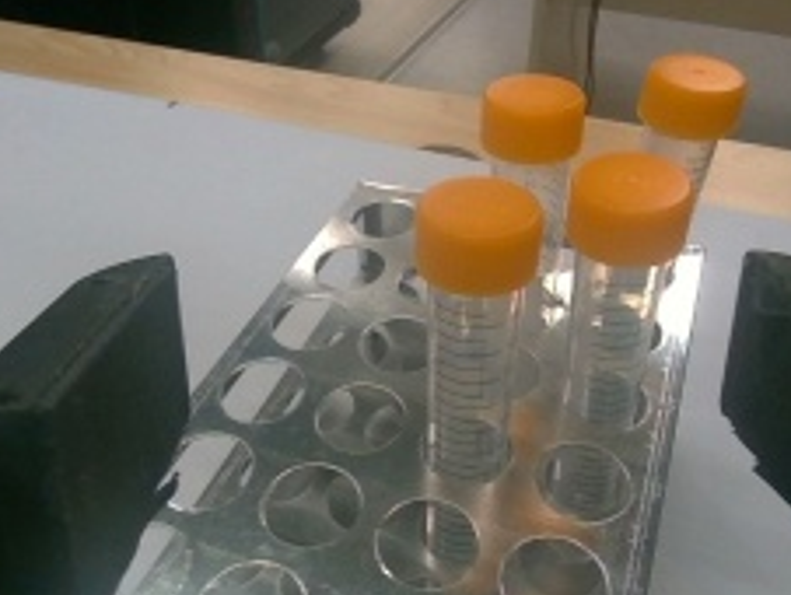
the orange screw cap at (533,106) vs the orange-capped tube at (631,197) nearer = the orange-capped tube
